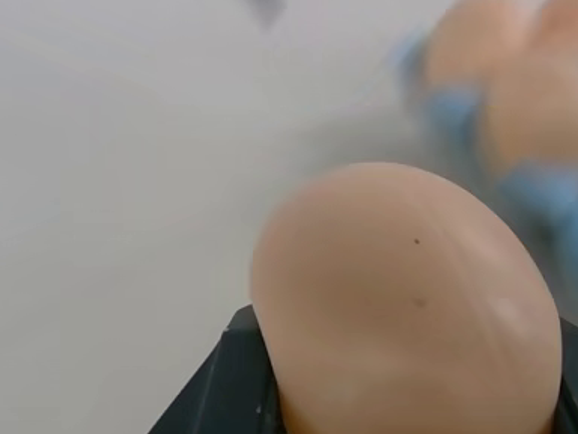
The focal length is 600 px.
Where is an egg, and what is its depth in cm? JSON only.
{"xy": [404, 305], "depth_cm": 6.7}
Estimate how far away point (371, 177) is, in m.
0.08
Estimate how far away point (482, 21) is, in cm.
20.2
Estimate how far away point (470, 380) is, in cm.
6.4
